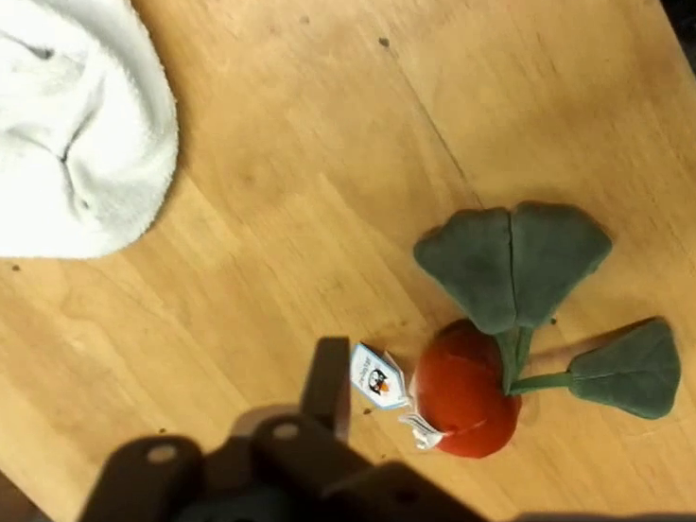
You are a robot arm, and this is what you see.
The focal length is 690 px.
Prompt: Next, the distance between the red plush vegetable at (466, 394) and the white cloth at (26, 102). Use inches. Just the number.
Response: 12.1

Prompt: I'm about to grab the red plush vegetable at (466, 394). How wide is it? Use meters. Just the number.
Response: 0.056

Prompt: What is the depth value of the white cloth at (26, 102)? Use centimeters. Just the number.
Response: 39.8

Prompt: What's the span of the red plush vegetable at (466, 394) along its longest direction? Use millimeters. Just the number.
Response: 82

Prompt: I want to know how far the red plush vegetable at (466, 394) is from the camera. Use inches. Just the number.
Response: 16.2

